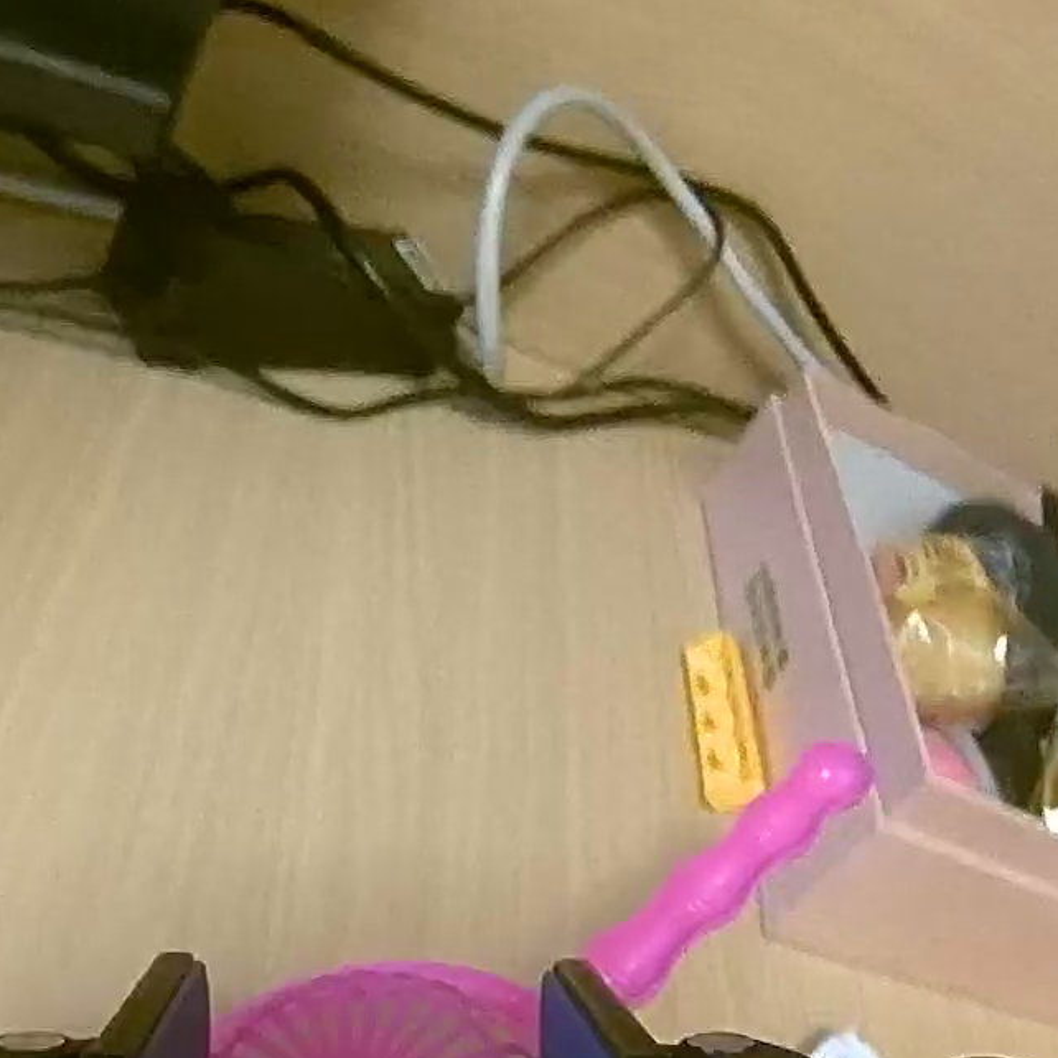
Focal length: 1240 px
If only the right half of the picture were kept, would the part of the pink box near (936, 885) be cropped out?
no
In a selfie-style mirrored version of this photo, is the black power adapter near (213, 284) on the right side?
yes
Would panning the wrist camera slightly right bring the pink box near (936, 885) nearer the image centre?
yes
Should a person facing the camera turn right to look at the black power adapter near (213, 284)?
yes
